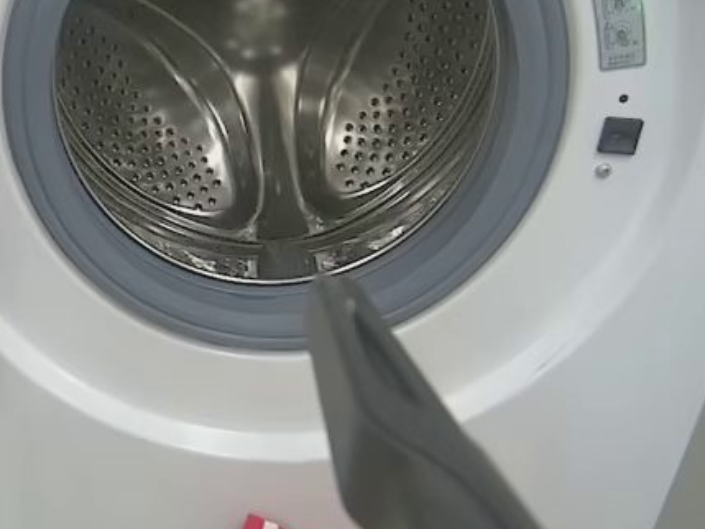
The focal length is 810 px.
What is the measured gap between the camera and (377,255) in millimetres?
607

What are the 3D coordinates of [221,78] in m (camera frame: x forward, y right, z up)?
(0.571, -0.093, 0.135)

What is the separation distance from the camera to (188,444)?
2.102 feet

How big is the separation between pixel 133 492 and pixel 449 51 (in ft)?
1.367

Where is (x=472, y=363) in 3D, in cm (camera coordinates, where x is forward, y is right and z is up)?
(63.0, 8.4, -7.3)

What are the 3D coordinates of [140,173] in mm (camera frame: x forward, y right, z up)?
(593, -158, 69)

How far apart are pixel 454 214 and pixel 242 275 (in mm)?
161

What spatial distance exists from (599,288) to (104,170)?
35.9cm

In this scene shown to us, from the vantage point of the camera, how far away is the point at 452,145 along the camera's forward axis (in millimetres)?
573

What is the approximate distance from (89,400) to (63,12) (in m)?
0.308

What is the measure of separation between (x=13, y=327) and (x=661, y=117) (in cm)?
47.7

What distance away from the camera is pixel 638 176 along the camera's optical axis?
22.67 inches

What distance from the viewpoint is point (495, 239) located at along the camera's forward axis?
594mm

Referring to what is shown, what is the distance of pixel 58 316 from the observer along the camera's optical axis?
0.606 m

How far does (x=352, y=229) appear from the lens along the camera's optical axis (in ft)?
1.995

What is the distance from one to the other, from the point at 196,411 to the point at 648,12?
1.375 feet

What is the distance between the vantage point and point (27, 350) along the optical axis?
1.993ft

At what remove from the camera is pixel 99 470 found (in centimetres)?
63.7
